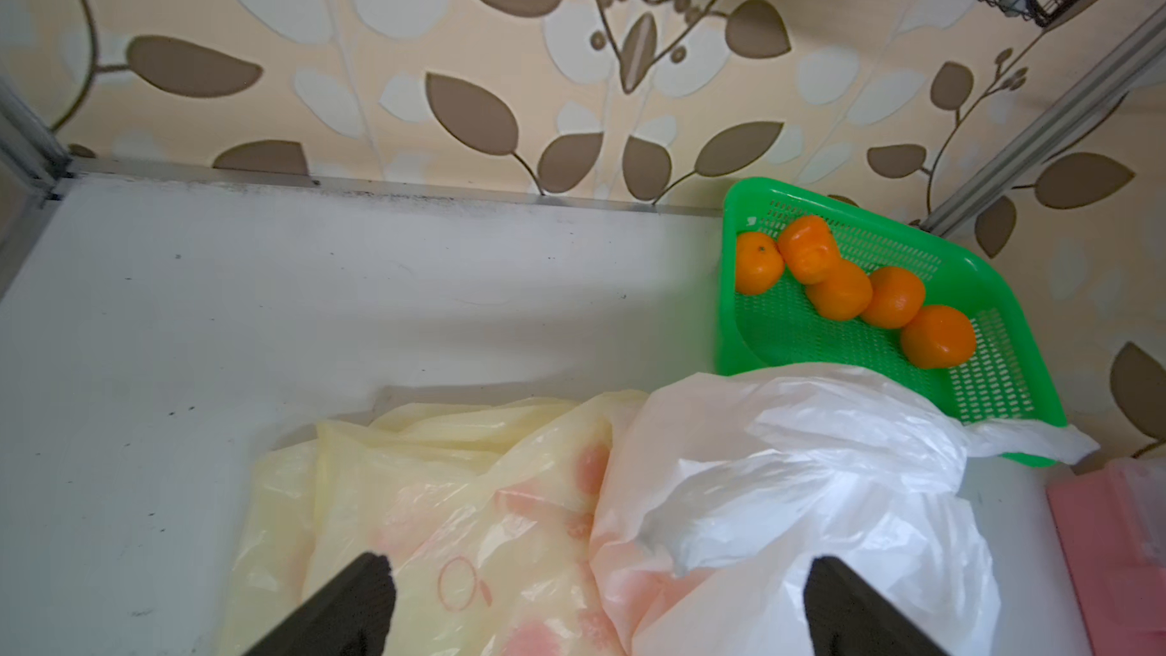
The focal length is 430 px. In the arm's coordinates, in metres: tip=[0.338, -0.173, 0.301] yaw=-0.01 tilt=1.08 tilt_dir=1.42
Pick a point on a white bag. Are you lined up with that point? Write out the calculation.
White bag: at (776, 467)
Where the gripper would land if lowered vertically: (505, 623)
Gap right in the image ~ 0.110 m
Gap up in the image ~ 0.056 m
Image right, in the arm's axes = (cos(yaw), sin(yaw)) = (cos(-0.01), sin(-0.01)) = (1.000, -0.010)
Image up, in the arm's axes = (-sin(yaw), cos(yaw)) = (0.010, 1.000)
Move = gap right * image right + gap up * image up = 0.110 * (1.000, -0.010) + 0.056 * (0.010, 1.000) = (0.111, 0.055) m
New position = tip + move = (0.338, -0.173) + (0.111, 0.055) = (0.449, -0.118) m
Length of the move = sqrt(0.111**2 + 0.055**2) = 0.124 m
Lined up (within 0.02 m)? 0.124 >= 0.02, so no
